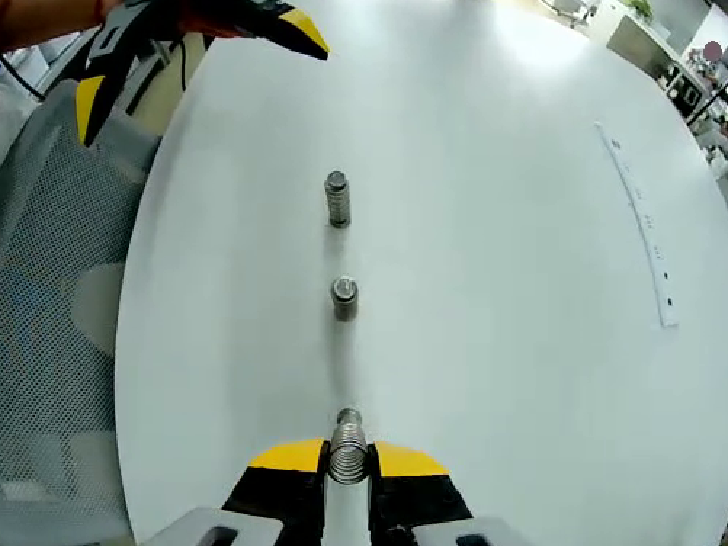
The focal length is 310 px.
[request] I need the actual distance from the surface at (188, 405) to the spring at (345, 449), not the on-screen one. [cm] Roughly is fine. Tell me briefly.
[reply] About 16 cm.
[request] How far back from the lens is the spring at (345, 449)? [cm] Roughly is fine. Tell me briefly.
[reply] About 10 cm from the camera.
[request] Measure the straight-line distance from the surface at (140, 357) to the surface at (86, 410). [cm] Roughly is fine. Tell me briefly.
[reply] About 9 cm, straight-line.
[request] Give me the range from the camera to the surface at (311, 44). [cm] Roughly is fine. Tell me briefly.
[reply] Around 17 cm.
